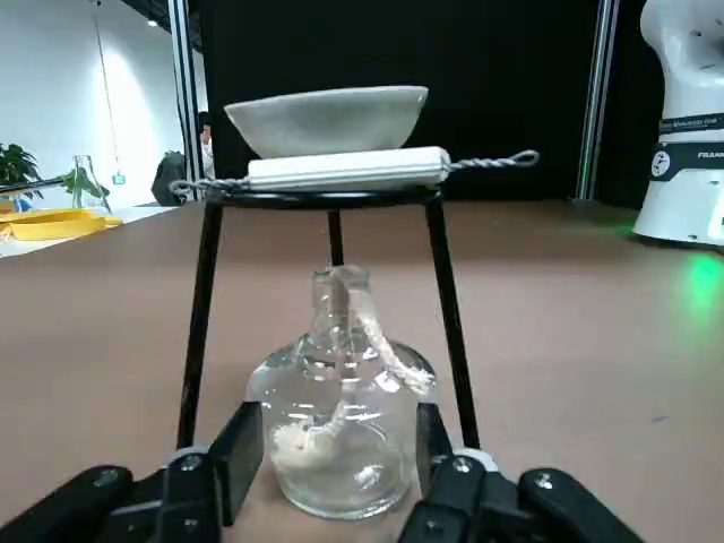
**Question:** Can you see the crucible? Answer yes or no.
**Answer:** Yes.

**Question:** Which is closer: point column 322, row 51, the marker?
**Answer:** Marker not found.

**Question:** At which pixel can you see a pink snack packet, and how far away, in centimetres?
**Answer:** Not in view.

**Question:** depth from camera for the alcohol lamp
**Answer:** 15.4 cm.

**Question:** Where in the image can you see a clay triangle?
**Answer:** column 344, row 166

